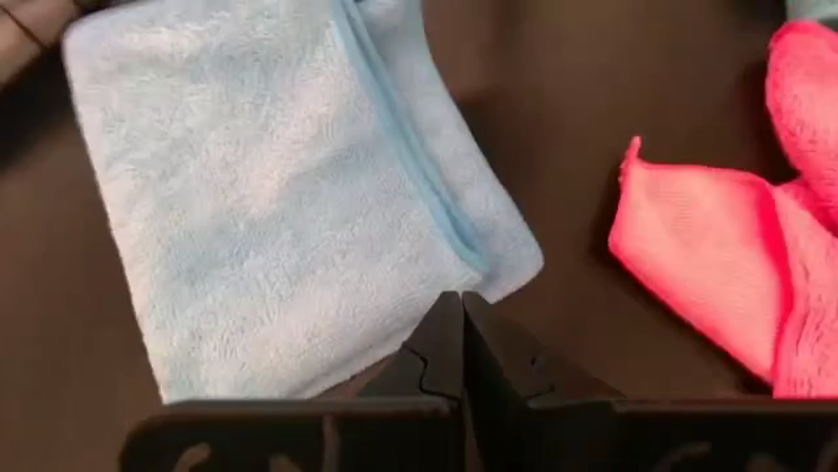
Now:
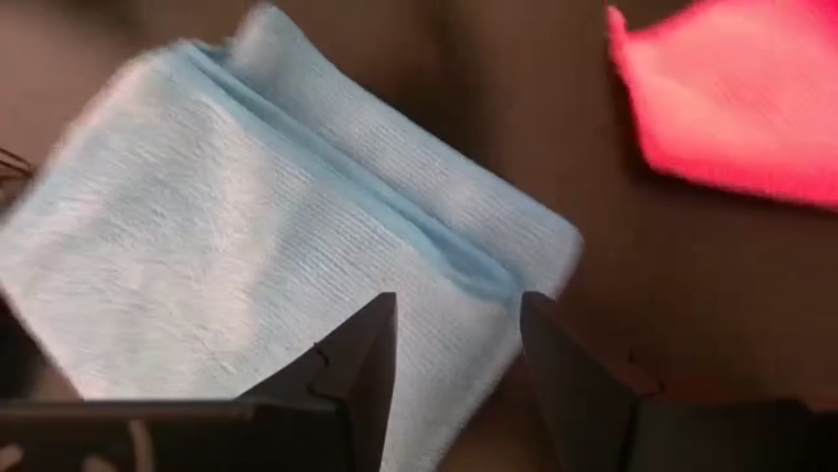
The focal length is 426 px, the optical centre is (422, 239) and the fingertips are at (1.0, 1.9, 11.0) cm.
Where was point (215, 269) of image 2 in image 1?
[265, 146]
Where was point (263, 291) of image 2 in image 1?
[296, 183]
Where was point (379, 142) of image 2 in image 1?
[437, 126]
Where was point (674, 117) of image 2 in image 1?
[638, 225]
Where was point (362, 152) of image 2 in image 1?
[422, 126]
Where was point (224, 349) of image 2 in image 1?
[242, 210]
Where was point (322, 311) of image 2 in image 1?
[335, 221]
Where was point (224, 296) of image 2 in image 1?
[263, 171]
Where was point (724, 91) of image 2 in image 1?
[675, 226]
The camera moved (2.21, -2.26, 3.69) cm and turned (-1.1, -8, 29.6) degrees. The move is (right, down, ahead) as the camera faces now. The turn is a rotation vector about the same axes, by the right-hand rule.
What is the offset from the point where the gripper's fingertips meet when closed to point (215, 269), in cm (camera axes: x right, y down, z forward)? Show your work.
Match in image 1: (265, 146)
Lens distortion: small
Without the rotation = (265, 146) rotated by (1.1, 8, -29.6) degrees = (301, 214)
Shift in x = 301 - 215 = 86 px
Pixels from centre = 301 - 422 = -121 px
Depth = (focal length * move right - pixels from centre * move ahead) / shift = (426 * 2.21 - (-121) * 3.69) / 86 = (941.46 - (-446.49)) / 86 = 1387.95 / 86 = 16.1 cm
Right of the camera = (x - centre x) * depth / focal length = (215 - 422) * 16.1 / 426 = -7.8 cm
Down from the camera = (y - centre y) * depth / focal length = (269 - 239) * 16.1 / 426 = 1.1 cm
Offset = (right, down, depth) - fingertips = (-7.8, 1.1, 16.1) - (1.0, 1.9, 11.0) = (-8.8, -0.8, 5.1) cm
Between the fingers? no
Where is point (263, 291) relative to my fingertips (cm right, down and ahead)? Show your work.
Match in image 1: (296, 183)
Lens distortion: small
Without the rotation = (296, 183) rotated by (1.1, 8, -29.6) degrees = (343, 230)
Shift in x = 343 - 263 = 80 px
Pixels from centre = 343 - 422 = -79 px
Depth = (focal length * move right - pixels from centre * move ahead) / shift = (426 * 2.21 - (-79) * 3.69) / 80 = (941.46 - (-291.51)) / 80 = 1232.97 / 80 = 15.4 cm
Right of the camera = (x - centre x) * depth / focal length = (263 - 422) * 15.4 / 426 = -5.7 cm
Down from the camera = (y - centre y) * depth / focal length = (291 - 239) * 15.4 / 426 = 1.9 cm
Offset = (right, down, depth) - fingertips = (-5.7, 1.9, 15.4) - (1.0, 1.9, 11.0) = (-6.7, 0.0, 4.4) cm
Between the fingers? no
